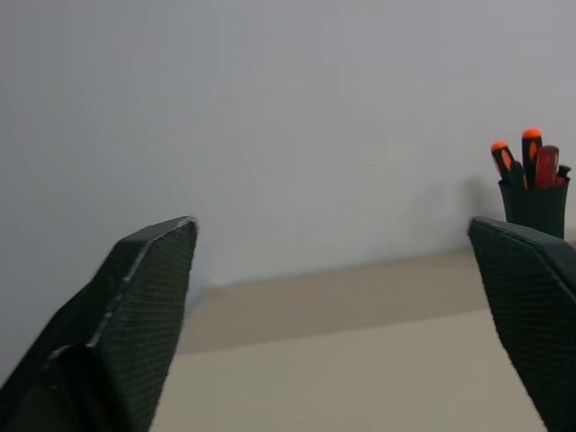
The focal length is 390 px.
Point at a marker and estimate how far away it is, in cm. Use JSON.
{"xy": [531, 137], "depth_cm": 50.1}
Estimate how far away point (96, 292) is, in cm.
6.4
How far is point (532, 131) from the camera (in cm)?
50.6
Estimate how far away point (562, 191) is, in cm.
48.7
